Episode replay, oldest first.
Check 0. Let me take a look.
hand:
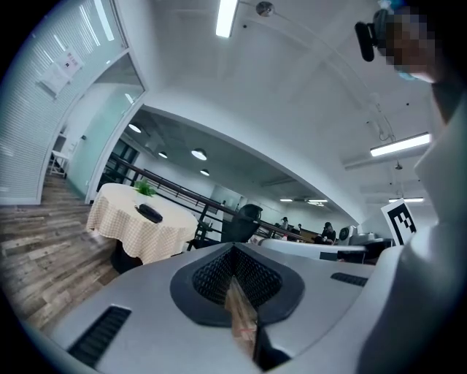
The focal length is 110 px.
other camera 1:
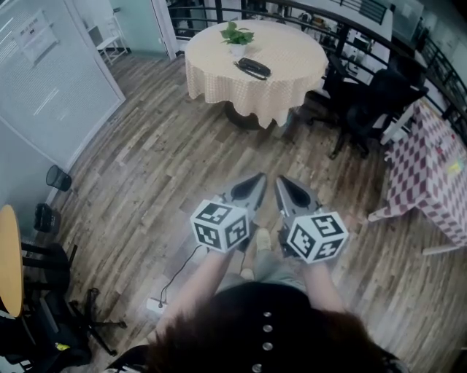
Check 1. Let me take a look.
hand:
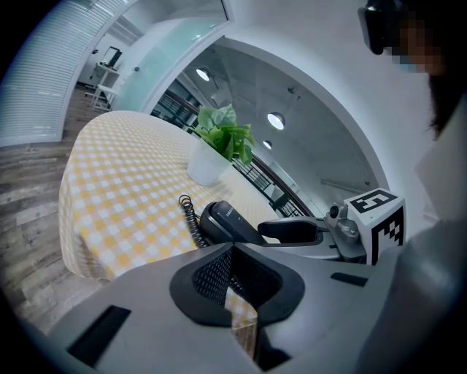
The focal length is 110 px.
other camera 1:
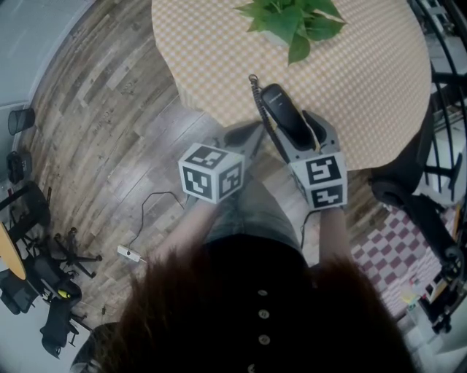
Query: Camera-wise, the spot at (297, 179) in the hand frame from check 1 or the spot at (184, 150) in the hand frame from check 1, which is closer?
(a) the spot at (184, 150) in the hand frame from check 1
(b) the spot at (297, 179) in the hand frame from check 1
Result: (a)
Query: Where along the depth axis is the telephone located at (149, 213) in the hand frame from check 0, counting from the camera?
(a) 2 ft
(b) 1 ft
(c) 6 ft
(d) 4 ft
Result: (a)
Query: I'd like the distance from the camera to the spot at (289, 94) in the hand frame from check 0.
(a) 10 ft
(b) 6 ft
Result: (b)
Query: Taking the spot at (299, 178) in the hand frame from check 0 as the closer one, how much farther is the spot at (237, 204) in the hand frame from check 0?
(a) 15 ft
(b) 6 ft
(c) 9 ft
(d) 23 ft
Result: (a)
